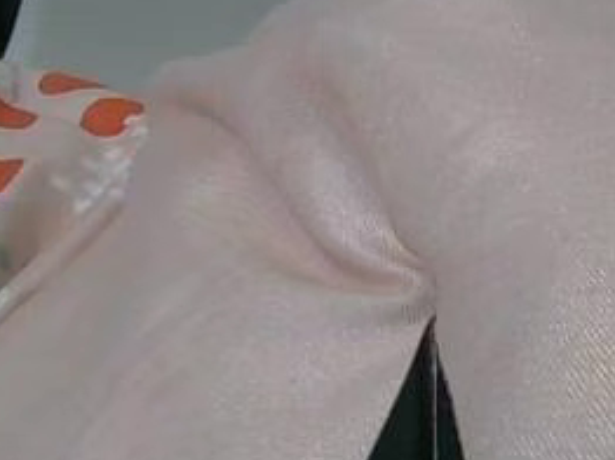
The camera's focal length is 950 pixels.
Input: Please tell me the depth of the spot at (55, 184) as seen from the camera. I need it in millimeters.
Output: approximately 251 mm
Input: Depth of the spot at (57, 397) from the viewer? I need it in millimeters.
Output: approximately 150 mm
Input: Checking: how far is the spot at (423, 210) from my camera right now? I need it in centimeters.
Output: approximately 10.5 cm
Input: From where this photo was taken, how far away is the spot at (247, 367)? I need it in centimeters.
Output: approximately 12.1 cm
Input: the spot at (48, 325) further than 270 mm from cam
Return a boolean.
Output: false
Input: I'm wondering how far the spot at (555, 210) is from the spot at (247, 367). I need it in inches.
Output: approximately 2.1 in
